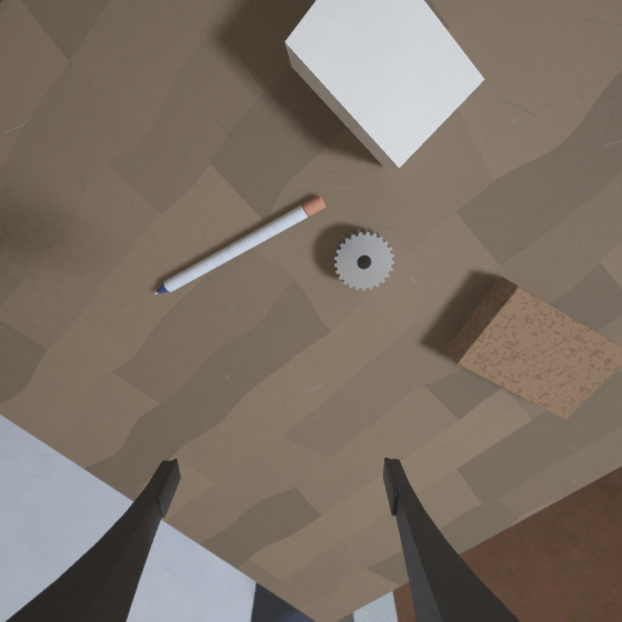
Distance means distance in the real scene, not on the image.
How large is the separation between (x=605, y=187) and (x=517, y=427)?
209mm

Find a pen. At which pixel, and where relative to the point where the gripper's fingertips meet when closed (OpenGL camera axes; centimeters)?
[243, 244], offset (-3.9, 10.0, -14.2)

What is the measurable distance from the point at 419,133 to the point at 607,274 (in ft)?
0.646

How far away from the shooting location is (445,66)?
7.31 inches

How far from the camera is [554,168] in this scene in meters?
0.249

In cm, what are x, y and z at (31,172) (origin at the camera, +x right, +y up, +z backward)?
(-19.7, 9.8, -25.6)

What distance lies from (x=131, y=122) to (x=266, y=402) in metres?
0.239

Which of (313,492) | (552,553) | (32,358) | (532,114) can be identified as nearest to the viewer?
(532,114)

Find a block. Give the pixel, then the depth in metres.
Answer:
(382, 70), 0.187 metres

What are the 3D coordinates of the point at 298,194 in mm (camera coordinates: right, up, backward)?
(-9, 83, -259)

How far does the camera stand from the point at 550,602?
46.1 centimetres

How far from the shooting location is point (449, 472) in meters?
0.354

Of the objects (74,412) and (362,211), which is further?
(74,412)

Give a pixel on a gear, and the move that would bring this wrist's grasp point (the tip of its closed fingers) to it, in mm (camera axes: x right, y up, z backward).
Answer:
[368, 268], offset (51, 83, -139)

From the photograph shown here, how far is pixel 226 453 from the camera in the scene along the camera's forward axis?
350mm

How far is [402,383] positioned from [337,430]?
0.249 ft

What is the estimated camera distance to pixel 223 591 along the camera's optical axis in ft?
1.856

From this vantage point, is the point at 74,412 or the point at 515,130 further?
the point at 74,412

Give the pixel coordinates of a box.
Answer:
(534, 350)

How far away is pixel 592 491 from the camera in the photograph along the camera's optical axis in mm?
512

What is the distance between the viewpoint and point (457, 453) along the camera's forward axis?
1.130ft
